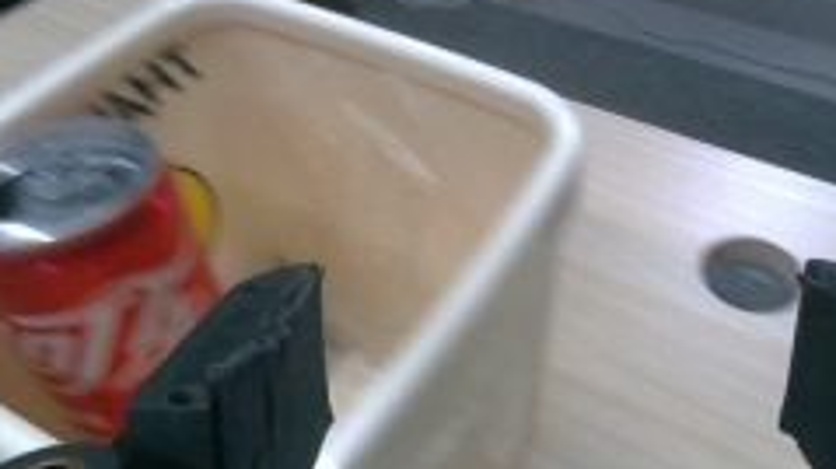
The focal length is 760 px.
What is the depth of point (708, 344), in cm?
34.0
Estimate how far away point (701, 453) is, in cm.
30.4
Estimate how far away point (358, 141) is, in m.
0.28
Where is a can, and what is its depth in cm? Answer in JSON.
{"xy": [71, 239], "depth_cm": 17.7}
